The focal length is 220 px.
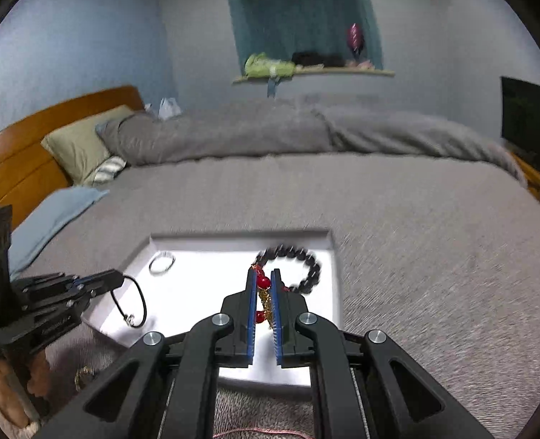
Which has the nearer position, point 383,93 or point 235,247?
point 235,247

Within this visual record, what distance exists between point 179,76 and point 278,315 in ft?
8.55

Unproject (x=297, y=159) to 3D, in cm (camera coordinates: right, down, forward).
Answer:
(7.8, -17.0, 60.7)

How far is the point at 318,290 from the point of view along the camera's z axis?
229mm

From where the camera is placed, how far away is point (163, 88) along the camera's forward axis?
172.7 cm

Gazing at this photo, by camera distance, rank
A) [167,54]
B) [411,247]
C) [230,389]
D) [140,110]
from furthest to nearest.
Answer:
1. [167,54]
2. [140,110]
3. [411,247]
4. [230,389]

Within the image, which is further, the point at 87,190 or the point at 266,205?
the point at 87,190

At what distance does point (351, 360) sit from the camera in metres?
0.06

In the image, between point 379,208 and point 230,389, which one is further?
point 379,208

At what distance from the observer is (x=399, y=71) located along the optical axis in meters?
1.51

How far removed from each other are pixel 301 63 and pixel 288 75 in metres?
0.21

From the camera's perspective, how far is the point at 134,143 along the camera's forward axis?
85.5 centimetres

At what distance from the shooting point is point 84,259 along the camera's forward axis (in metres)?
0.34

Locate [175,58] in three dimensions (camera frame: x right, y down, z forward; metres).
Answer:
(-1.010, -1.773, 1.766)

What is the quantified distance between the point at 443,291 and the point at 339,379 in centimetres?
22.3

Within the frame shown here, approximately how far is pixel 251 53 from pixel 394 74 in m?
1.49

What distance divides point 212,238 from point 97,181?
0.90m

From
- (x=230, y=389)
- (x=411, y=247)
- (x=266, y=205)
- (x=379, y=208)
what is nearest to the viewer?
(x=230, y=389)

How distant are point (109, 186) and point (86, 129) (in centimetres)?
48.6

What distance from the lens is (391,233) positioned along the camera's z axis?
11.27 inches

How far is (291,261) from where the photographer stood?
275 millimetres

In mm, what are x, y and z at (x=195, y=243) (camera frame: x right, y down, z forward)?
(-112, 35, 317)

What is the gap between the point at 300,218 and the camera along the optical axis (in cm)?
36.2
